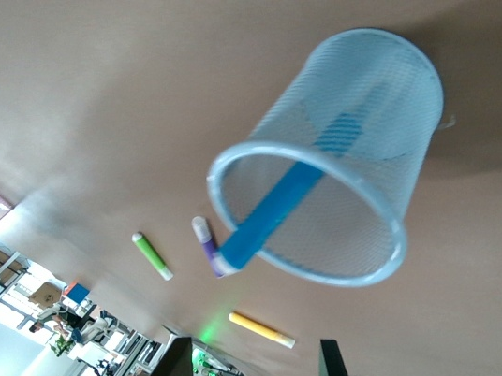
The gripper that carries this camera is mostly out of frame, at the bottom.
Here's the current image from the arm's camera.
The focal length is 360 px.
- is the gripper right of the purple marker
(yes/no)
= Yes
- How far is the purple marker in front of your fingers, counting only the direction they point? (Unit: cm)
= 26.5
